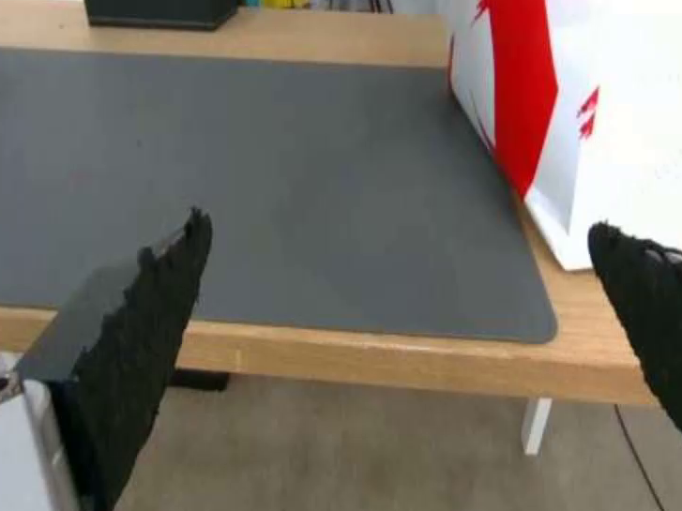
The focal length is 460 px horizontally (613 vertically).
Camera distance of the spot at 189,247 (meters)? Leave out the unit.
0.113
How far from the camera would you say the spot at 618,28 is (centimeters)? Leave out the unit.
24.2
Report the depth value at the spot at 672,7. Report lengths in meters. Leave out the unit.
0.236
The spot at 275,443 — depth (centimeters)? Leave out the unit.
118.4
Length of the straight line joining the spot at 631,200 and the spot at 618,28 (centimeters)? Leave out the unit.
8.5
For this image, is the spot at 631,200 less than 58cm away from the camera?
yes
